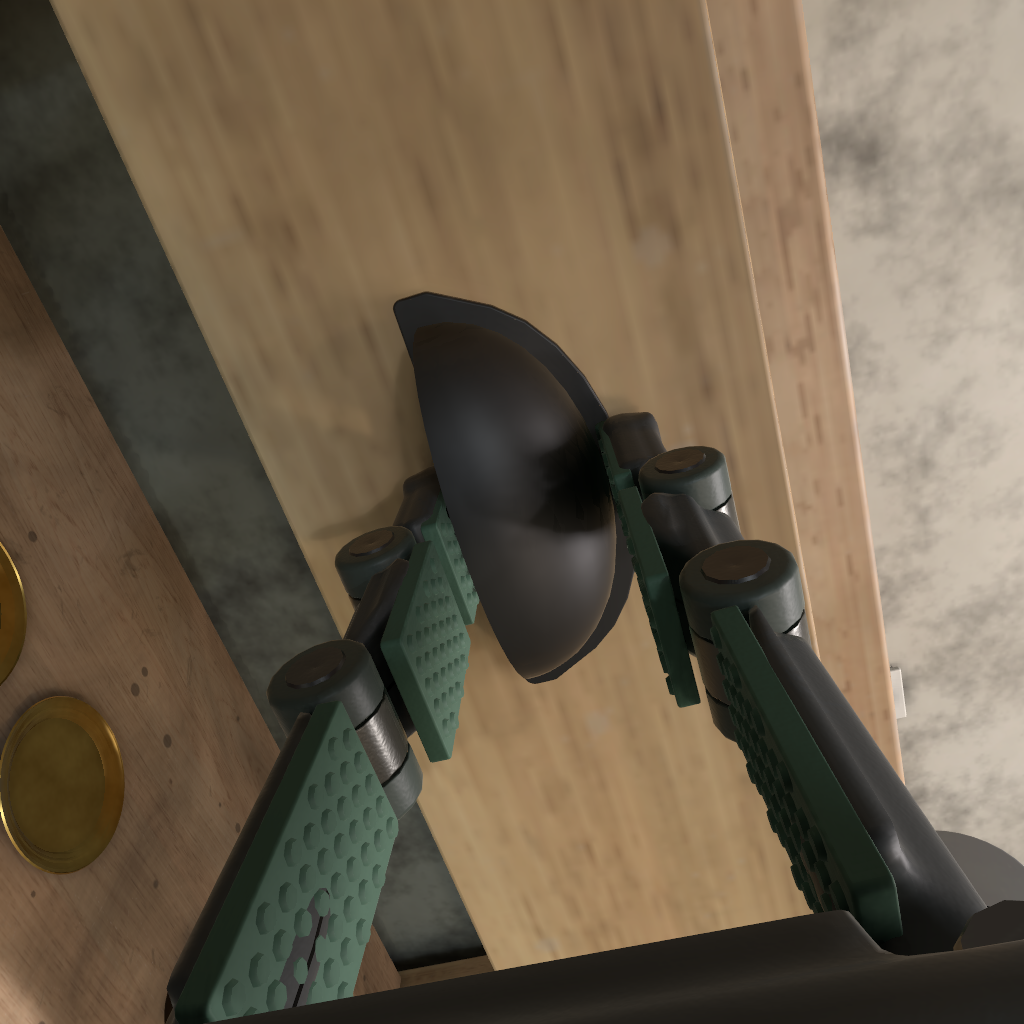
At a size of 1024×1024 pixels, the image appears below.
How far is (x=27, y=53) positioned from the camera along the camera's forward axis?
31.83 inches

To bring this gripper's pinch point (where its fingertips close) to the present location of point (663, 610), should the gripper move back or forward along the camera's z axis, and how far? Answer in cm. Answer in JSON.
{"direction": "back", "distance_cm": 5.3}

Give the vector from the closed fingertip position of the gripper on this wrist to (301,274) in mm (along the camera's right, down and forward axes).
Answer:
(-51, -54, 2)

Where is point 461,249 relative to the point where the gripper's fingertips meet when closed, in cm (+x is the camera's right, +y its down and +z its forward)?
(-1.7, -5.8, -0.1)

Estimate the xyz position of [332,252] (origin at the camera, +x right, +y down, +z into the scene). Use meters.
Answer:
(-0.038, -0.055, 0.170)

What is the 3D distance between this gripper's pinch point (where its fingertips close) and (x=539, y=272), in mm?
54

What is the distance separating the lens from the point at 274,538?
1.031 metres

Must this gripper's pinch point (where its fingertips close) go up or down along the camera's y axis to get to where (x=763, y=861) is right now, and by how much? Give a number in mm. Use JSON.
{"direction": "down", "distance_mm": 101}

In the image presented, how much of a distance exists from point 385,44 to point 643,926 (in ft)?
0.818

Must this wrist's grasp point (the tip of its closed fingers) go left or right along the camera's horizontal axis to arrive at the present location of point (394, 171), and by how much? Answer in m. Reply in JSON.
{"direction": "left", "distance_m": 0.030}

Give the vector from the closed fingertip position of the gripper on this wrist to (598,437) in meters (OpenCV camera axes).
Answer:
(0.013, -0.020, 0.011)

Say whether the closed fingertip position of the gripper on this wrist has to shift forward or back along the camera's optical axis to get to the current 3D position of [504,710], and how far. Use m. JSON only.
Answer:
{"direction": "forward", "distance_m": 0.049}

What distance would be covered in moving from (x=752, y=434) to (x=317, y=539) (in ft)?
0.350

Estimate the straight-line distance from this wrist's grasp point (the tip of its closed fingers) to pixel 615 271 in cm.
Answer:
5.6

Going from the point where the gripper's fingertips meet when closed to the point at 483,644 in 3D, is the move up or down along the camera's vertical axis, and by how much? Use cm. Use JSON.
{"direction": "down", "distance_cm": 3.1}

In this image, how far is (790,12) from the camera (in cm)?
25.0

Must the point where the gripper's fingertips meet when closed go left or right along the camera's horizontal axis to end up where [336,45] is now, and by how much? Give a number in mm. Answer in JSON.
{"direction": "left", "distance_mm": 39}

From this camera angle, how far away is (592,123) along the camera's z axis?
0.159m

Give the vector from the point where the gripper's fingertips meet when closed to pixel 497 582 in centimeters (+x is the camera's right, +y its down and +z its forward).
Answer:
(-0.9, 1.2, 0.1)

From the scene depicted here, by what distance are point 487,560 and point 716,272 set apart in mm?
77
